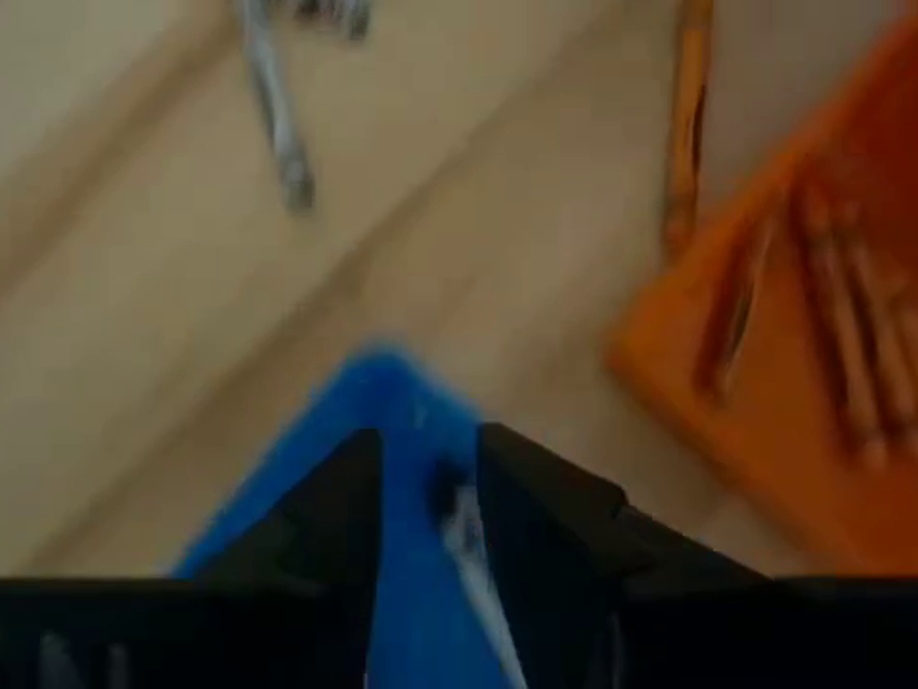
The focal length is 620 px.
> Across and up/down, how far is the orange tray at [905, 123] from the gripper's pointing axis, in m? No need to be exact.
Move 0.13 meters to the right and 0.06 meters up.
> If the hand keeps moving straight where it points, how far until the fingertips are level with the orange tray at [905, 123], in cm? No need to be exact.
That'd be 8 centimeters.
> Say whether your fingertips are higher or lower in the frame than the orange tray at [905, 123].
In the frame, the fingertips appear lower than the orange tray at [905, 123].
